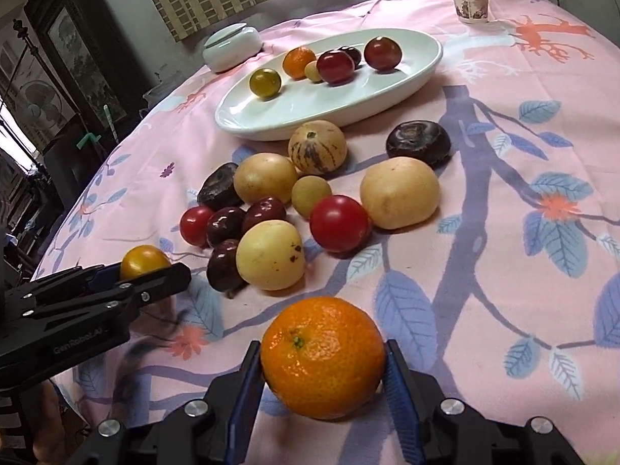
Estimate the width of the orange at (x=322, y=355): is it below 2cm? no
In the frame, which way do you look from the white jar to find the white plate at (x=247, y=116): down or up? down
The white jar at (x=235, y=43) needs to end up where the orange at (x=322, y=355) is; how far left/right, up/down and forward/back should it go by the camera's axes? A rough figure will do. right by 19cm, down by 51cm, back by 42cm
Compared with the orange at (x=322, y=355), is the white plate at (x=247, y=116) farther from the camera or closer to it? farther
